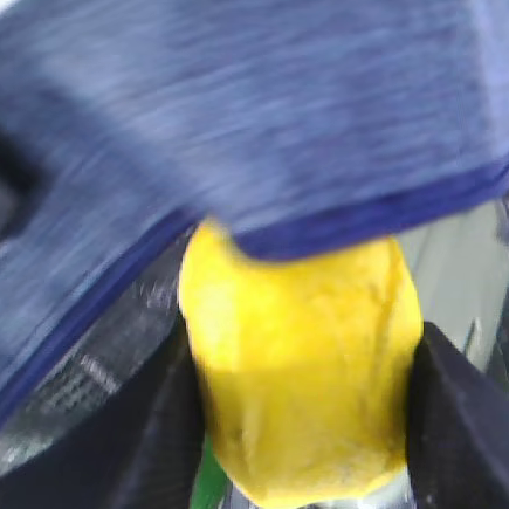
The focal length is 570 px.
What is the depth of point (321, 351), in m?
0.096
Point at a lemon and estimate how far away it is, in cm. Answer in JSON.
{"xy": [302, 345], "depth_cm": 9.6}
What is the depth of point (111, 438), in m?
0.077
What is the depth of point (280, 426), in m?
0.098
